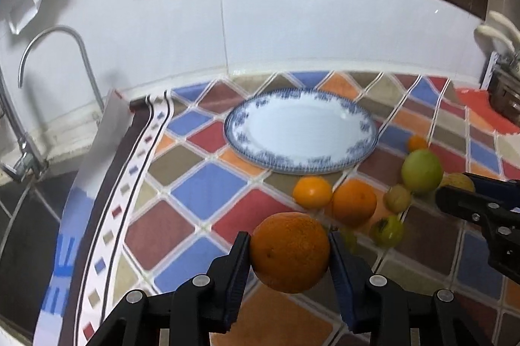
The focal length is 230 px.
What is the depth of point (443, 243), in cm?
19.2
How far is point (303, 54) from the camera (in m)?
0.40
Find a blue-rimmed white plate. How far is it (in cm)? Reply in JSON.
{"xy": [231, 133], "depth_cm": 30.1}
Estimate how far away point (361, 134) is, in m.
0.31
